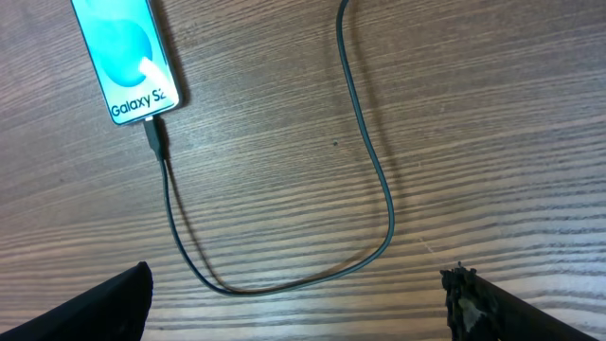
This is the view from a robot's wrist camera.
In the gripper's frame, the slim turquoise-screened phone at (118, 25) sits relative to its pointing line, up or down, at 7.5 centimeters up.
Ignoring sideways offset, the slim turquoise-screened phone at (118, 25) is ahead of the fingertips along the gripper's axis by 19.1 centimeters.
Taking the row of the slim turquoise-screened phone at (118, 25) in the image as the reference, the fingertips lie below it.
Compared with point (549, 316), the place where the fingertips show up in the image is higher.
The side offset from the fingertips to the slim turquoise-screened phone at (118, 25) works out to 14.3 centimeters left.
